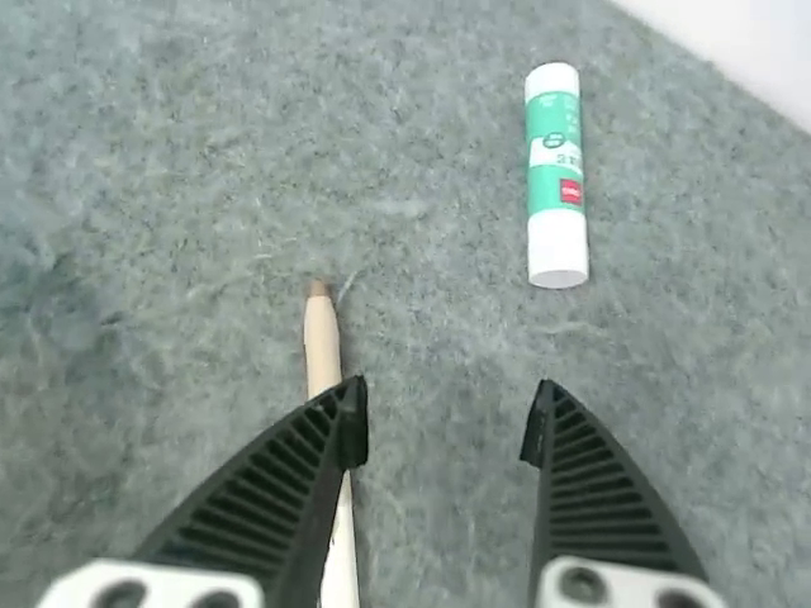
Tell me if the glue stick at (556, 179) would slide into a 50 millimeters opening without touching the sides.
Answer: Yep
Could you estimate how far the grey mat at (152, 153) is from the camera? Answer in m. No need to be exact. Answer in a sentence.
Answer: Seen from the camera, the grey mat at (152, 153) lies at a depth of 0.20 meters.
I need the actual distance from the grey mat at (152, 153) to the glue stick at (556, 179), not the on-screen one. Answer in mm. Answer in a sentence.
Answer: The Euclidean distance from the grey mat at (152, 153) to the glue stick at (556, 179) measures 142 millimeters.
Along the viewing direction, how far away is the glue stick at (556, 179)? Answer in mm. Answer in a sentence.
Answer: The glue stick at (556, 179) has a depth from the camera of 202 millimeters.
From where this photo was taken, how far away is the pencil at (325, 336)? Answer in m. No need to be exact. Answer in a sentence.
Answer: Along the camera's viewing axis, the pencil at (325, 336) is 0.18 meters out.
